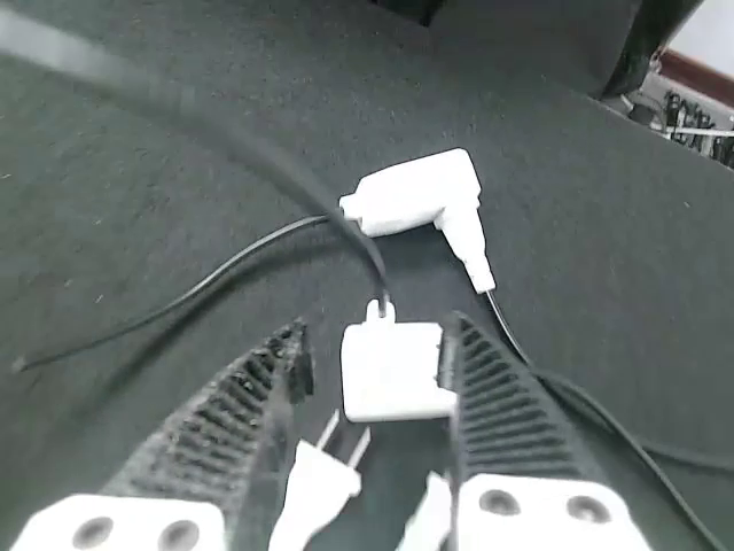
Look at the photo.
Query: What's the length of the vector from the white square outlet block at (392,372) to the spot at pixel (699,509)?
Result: 12.8cm
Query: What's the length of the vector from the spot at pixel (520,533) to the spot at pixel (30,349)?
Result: 18.3cm
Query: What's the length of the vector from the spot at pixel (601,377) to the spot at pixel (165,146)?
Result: 21.3cm
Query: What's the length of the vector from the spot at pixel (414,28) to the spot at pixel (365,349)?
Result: 20.2cm
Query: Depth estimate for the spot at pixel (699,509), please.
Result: 19.5cm
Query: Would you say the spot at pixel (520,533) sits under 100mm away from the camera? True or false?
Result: true
